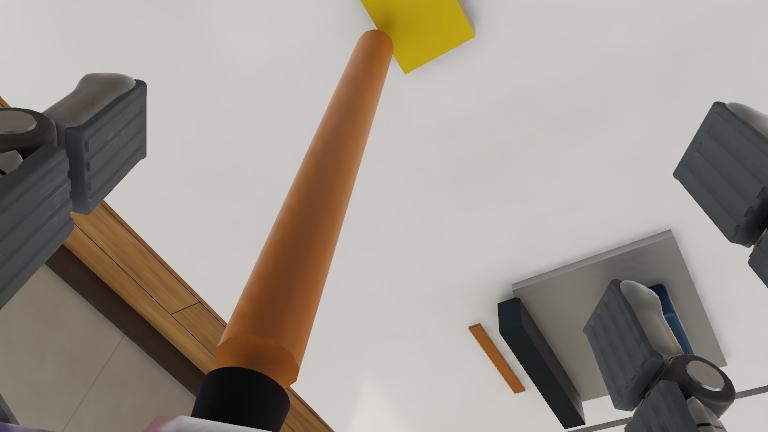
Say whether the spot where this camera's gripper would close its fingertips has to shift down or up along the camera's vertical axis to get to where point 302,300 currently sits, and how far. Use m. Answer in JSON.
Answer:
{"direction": "down", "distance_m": 0.033}

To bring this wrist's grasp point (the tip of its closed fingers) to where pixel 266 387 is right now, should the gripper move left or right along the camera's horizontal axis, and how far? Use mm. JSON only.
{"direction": "left", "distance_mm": 32}

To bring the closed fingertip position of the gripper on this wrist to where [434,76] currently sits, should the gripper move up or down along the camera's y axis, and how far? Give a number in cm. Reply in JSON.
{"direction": "up", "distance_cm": 8.4}

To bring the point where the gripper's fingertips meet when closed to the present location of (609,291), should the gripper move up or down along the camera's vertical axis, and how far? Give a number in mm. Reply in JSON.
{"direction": "down", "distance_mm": 31}

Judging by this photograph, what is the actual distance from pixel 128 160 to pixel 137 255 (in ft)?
5.567

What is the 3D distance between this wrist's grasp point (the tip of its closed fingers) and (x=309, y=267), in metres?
0.041

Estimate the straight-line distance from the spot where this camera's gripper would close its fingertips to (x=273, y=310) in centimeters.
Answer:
4.8

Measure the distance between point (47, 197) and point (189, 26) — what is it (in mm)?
320

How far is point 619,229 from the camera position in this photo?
44.3cm

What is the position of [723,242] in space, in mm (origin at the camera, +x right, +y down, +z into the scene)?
(259, 20, 439)

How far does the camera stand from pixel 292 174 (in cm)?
44.8

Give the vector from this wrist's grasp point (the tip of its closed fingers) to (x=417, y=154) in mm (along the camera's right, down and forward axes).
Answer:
(20, -35, 279)

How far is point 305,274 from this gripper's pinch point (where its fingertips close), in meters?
0.041

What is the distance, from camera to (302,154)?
0.437m

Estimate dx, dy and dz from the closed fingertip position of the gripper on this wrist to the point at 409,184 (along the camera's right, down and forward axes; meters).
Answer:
(0.015, -0.014, 0.295)

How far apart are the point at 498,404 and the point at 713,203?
49.9cm

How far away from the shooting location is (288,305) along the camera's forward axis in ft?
0.494

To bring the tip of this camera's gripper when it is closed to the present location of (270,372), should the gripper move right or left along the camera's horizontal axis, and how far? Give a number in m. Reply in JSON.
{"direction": "left", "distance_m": 0.034}

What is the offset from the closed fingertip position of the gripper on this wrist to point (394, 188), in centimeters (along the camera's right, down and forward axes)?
(0.3, -1.1, 29.8)

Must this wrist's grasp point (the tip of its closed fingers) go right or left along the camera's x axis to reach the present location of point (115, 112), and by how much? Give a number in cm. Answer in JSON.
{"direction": "left", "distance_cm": 6.2}
